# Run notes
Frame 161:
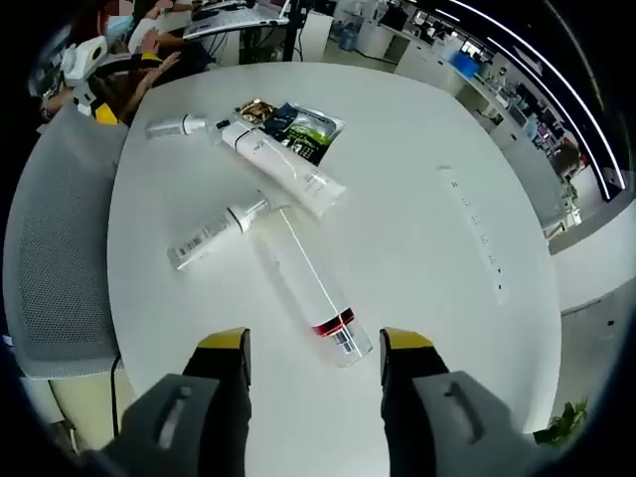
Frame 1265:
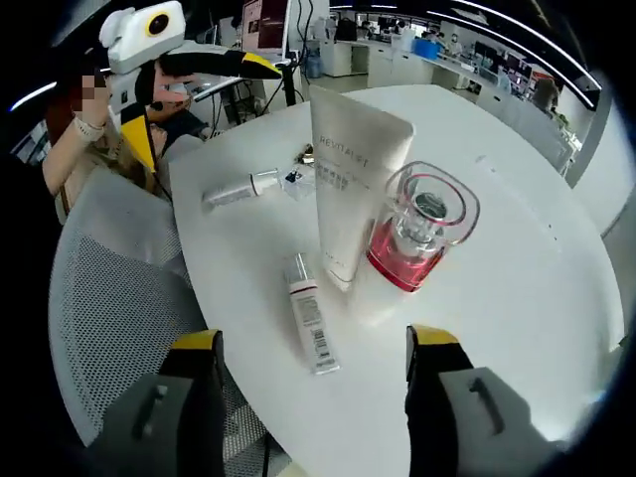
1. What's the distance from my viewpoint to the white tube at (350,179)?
Around 10.2 centimeters.
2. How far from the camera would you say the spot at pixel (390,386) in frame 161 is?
Approximately 6.5 centimeters.
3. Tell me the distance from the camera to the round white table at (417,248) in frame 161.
I'd say 26.4 centimeters.
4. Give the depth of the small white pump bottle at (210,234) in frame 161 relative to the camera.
Close to 18.5 centimeters.
